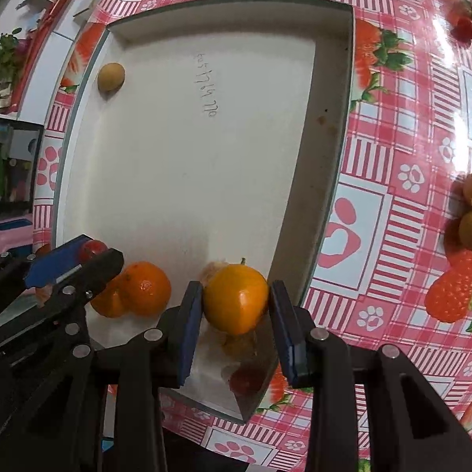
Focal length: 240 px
* **the orange at (237, 293) width estimate (inches):** 1
* **the tray at (182, 177) depth (from camera) (inches):** 7
